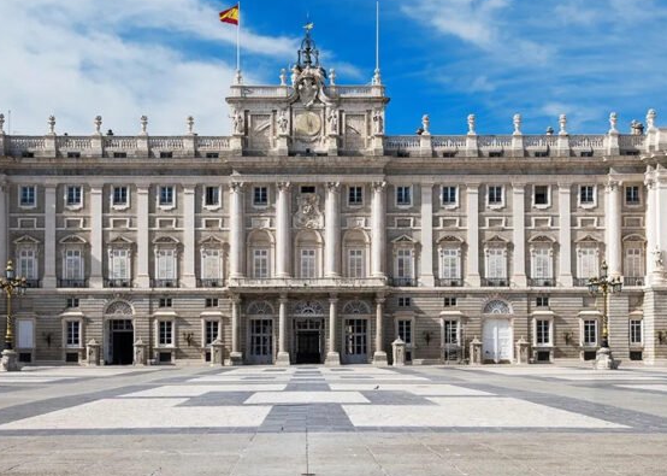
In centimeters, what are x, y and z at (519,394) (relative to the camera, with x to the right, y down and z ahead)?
(564, 475, 3404)

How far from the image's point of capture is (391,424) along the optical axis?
72.2 feet

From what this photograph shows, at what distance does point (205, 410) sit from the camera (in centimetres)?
2622

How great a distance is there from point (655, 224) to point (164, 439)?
66.5m

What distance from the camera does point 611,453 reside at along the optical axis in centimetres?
1669

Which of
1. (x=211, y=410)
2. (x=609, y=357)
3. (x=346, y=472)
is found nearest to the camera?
(x=346, y=472)

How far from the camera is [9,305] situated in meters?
66.4

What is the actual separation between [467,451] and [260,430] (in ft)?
16.1

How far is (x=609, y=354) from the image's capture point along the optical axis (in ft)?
218

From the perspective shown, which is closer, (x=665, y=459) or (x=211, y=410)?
(x=665, y=459)

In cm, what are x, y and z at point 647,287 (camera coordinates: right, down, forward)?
(2243, 353, 8028)

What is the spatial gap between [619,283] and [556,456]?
61.4 m

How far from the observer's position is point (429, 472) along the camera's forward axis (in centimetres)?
1444

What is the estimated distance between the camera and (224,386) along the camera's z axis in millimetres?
40670

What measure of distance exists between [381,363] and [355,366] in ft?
12.7

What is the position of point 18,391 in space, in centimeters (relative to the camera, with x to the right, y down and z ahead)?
(-1058, 514, 3737)

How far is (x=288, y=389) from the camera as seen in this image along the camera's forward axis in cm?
3805

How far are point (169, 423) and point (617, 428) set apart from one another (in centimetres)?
870

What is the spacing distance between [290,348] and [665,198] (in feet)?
94.5

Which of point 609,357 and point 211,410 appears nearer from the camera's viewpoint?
point 211,410

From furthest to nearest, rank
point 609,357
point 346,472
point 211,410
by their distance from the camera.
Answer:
point 609,357 > point 211,410 > point 346,472

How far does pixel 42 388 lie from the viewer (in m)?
39.3
